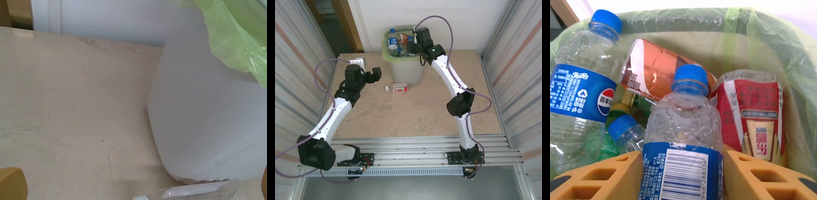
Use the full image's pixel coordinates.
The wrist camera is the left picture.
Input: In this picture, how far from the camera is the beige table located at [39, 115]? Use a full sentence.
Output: From where the picture was taken, the beige table located at [39, 115] is about 0.403 m away.
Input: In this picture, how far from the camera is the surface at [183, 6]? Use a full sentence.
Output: From where the picture was taken, the surface at [183, 6] is about 0.252 m away.
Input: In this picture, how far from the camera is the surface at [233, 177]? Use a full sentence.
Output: From where the picture was taken, the surface at [233, 177] is about 0.340 m away.
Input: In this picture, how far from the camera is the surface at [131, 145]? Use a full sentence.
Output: From where the picture was taken, the surface at [131, 145] is about 0.405 m away.
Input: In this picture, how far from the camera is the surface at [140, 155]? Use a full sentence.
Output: From where the picture was taken, the surface at [140, 155] is about 0.397 m away.
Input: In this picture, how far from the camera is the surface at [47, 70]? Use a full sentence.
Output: From where the picture was taken, the surface at [47, 70] is about 0.464 m away.
